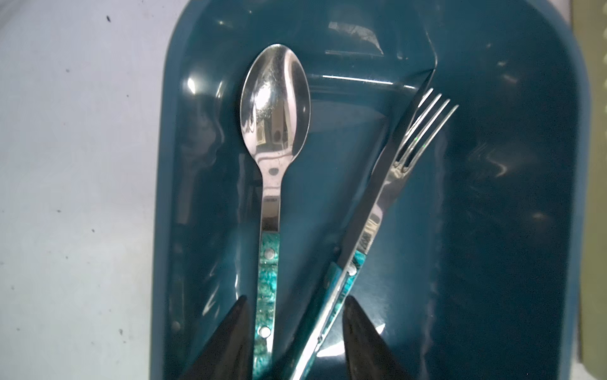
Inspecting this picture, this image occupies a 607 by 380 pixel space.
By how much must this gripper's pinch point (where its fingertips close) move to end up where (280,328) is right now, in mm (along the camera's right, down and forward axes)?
(-11, 38, 49)

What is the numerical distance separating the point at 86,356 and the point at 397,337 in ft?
0.682

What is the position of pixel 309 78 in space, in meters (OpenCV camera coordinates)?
(0.008, -0.064, 0.133)

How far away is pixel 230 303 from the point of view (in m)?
0.140

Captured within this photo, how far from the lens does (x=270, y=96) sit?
0.379ft

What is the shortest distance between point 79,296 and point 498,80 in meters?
0.265

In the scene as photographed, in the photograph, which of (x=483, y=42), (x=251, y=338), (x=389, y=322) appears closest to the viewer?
(x=483, y=42)

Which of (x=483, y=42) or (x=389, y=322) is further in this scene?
(x=389, y=322)

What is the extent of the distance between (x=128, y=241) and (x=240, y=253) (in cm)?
7.2

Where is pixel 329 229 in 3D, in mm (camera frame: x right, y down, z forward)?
(21, 26, 142)

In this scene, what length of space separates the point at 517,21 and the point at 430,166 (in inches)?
3.03

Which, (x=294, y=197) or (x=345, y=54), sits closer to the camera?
(x=345, y=54)

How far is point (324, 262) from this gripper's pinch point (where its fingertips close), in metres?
0.053

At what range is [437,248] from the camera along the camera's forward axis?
147 millimetres

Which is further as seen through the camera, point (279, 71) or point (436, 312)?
point (436, 312)

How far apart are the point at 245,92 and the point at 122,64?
91mm

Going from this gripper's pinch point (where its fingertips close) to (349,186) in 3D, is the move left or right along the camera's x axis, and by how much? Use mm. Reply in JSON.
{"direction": "right", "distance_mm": 35}

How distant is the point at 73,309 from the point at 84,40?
16.1cm

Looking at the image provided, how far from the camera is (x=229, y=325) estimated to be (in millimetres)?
75

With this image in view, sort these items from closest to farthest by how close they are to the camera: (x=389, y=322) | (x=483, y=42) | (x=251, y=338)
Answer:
(x=483, y=42) < (x=251, y=338) < (x=389, y=322)

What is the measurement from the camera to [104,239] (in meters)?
0.138

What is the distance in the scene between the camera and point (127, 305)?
14.0cm

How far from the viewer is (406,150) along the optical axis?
132 mm

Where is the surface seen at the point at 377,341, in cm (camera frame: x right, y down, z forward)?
(2.6, 4.6, 6.8)

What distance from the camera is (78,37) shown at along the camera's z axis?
134mm

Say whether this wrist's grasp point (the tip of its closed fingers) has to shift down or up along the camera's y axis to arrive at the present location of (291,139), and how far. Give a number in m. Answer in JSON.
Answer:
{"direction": "up", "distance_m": 0.077}

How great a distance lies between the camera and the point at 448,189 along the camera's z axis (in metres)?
0.142
